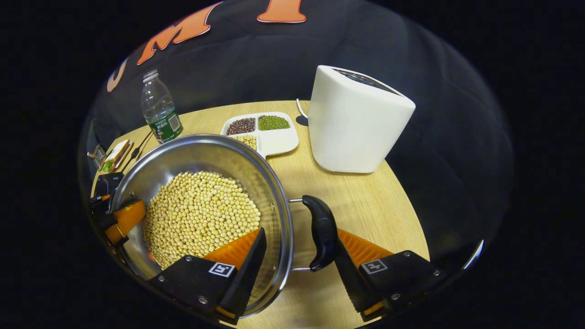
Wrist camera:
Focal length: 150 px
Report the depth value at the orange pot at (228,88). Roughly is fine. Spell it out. orange pot not found
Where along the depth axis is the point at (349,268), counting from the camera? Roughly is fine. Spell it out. seven centimetres
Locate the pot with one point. (201,155)
